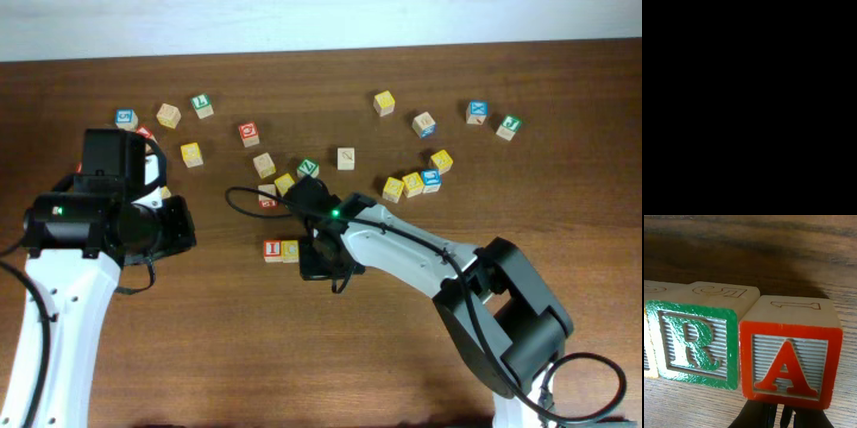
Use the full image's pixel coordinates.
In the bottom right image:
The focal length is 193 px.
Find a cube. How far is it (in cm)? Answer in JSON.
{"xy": [790, 363], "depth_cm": 5.8}
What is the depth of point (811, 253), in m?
0.074
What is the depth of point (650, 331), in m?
0.064
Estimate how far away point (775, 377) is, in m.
0.061
